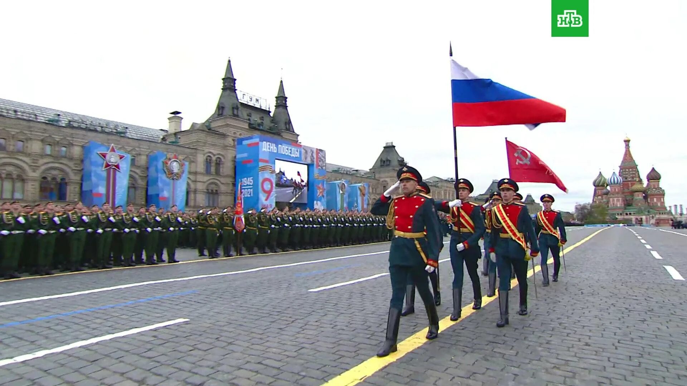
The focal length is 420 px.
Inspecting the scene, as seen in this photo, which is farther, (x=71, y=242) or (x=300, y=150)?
(x=300, y=150)

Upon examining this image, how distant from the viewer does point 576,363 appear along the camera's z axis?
4.20 m

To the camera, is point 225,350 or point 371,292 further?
point 371,292

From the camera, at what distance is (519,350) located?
4605 millimetres

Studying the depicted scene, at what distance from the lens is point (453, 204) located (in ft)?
18.3

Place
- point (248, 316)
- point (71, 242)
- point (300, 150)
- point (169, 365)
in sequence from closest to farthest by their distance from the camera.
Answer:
point (169, 365)
point (248, 316)
point (71, 242)
point (300, 150)

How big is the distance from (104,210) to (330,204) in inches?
1765

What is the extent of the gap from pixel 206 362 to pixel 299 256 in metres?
11.7

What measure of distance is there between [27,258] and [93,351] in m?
8.01

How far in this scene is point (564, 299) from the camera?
7.63 meters

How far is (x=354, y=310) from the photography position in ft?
21.3

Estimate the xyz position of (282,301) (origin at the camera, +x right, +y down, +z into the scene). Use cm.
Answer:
(-105, 187, 718)

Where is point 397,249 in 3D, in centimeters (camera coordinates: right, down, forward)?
(63, 65, 484)

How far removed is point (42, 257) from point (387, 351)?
993 cm

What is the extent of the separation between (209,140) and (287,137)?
66.5 feet

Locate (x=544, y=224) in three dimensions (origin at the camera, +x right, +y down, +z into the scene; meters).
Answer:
(5.00, 0.79, 10.35)

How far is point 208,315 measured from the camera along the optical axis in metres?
6.17

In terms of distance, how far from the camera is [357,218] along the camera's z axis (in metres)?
23.7

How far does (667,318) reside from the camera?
6090 millimetres

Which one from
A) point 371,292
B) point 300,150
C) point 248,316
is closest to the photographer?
point 248,316

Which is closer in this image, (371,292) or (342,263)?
(371,292)

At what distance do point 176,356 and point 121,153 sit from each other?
33.2 metres

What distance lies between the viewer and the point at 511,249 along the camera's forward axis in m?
6.17
